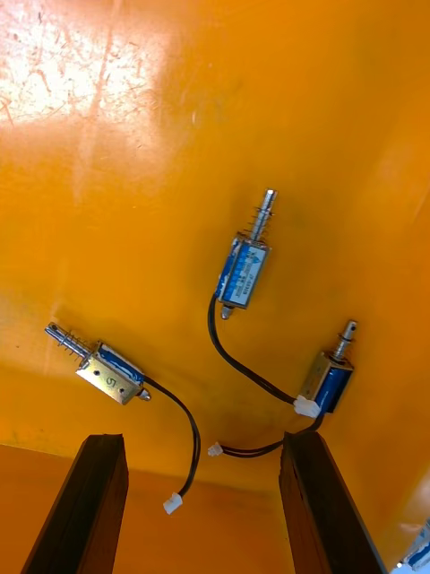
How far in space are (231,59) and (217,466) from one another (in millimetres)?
211

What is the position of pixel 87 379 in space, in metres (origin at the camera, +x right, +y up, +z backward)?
(-0.057, -0.049, -0.169)

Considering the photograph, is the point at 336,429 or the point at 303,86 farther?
the point at 336,429

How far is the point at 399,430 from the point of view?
0.478 ft

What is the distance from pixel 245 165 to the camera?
15.2 cm

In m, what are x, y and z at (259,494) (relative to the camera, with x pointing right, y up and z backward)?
(0.033, -0.134, -0.216)

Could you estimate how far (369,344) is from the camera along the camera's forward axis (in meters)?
0.18

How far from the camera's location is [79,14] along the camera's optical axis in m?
0.13

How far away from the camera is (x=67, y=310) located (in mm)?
170

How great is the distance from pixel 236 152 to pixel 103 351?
11.1 centimetres

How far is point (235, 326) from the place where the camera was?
6.99 inches

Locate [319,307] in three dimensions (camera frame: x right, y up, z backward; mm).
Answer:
(57, -14, -177)

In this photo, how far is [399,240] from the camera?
0.17m

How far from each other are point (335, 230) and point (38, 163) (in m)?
0.14

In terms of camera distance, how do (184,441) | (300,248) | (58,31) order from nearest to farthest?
(58,31) < (300,248) < (184,441)

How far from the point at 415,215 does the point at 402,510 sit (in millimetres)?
125

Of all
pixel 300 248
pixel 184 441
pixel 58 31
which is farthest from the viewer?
pixel 184 441

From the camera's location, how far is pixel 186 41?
135 millimetres

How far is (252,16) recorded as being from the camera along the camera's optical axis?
0.439 ft

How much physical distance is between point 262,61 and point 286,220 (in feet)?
0.21

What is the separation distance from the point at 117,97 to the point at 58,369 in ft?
0.43

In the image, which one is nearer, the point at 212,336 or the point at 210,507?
the point at 212,336
